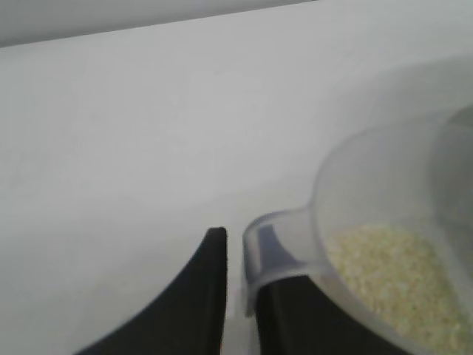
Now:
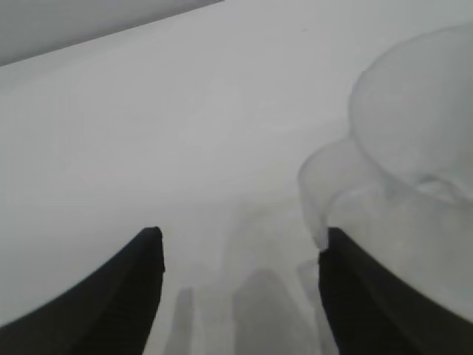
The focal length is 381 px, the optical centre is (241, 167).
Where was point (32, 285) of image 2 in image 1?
out of view
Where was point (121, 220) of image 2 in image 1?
[2, 294]
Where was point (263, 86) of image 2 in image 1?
[181, 131]
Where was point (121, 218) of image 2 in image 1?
[2, 292]
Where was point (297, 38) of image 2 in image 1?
[215, 81]
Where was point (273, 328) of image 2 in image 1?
out of view
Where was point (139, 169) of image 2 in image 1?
[29, 226]
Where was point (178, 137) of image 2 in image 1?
[81, 185]
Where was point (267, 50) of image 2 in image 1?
[183, 91]
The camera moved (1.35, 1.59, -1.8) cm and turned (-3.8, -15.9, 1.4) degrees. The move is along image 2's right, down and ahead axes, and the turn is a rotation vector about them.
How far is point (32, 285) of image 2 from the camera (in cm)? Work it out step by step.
Match in image 1: out of view, so can't triangulate
Estimated depth ≈ 18.9 cm
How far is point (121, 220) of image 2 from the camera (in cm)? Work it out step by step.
Match in image 1: (2, 294)
Lens distortion: small
With the camera's turn undone = (2, 294) rotated by (3.8, 15.9, -1.4) degrees = (136, 257)
Shift in y = 257 − 220 = 37 px
Pixels from centre = 257 − 167 = 90 px
Depth = (focal length × move down − pixels from centre × move ahead) ÷ shift = (381 × 1.59 − 90 × (-1.8)) ÷ 37 = (605.79 − (-162)) ÷ 37 = 767.79 ÷ 37 = 20.8 cm
